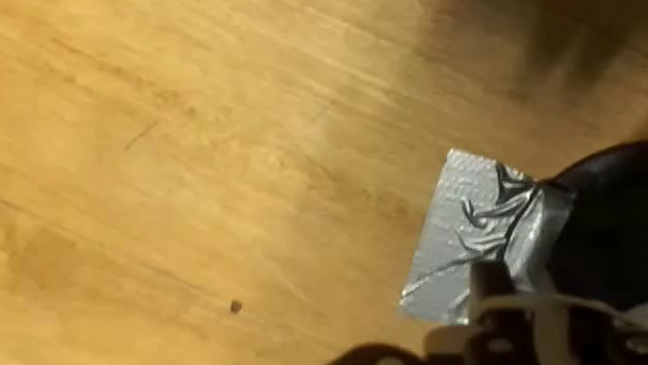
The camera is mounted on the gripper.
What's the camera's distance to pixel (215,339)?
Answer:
It's roughly 31.8 centimetres from the lens.
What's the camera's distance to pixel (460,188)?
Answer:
It's roughly 26.8 centimetres from the lens.
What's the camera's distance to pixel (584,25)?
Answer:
It's roughly 23.9 centimetres from the lens.
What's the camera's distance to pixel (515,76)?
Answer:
It's roughly 25.0 centimetres from the lens.
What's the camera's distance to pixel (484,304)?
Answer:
It's roughly 14.4 centimetres from the lens.
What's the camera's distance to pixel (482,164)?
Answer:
It's roughly 26.3 centimetres from the lens.
